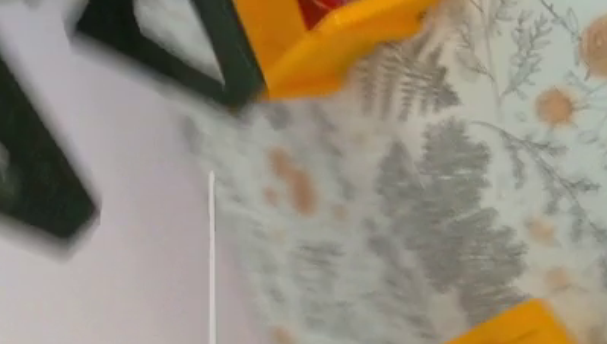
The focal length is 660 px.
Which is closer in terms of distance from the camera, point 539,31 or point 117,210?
point 539,31

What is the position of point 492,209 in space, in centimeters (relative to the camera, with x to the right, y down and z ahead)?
(11.0, 2.3, 41.1)

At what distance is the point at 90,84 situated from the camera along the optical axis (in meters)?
0.760

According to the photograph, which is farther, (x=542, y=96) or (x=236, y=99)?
(x=542, y=96)

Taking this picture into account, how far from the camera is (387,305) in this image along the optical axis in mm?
503

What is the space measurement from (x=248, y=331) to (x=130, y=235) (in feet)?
0.523

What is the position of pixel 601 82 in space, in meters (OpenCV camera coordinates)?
(0.141, -0.041, 0.348)

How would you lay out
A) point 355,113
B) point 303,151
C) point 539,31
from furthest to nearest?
point 303,151 > point 355,113 > point 539,31

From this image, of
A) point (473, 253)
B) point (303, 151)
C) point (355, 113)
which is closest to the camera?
point (473, 253)

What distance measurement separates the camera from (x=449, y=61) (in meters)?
0.427

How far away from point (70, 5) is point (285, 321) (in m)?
0.483

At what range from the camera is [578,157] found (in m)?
0.363

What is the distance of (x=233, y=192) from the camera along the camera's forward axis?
0.689 meters

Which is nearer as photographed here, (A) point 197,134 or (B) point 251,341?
(B) point 251,341

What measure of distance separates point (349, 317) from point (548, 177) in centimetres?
22.2

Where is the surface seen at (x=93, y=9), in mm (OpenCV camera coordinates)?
(-72, -55, 224)

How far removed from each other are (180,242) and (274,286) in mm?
122

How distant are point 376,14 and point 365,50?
88 millimetres

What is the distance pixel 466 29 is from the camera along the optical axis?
413mm

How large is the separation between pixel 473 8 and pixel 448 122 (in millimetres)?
68

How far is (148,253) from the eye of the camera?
669 mm

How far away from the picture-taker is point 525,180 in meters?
0.390

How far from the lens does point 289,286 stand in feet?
2.029
